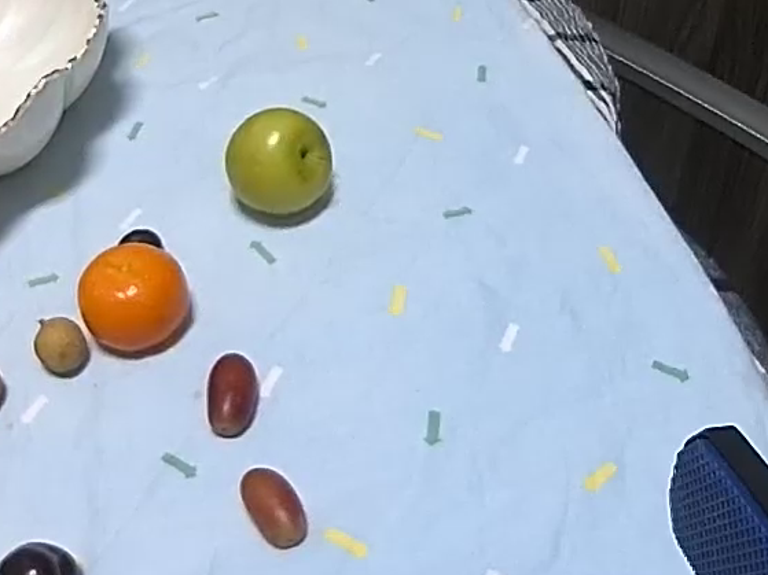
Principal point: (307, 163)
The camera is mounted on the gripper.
1. Tell me the x, y and z of the apple as seen from the camera, in m, with x right, y up, z backward.
(-0.019, 0.014, -0.369)
